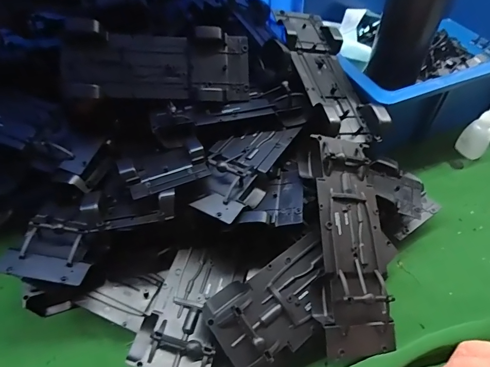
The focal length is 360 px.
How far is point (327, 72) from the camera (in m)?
0.394
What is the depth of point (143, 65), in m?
0.372
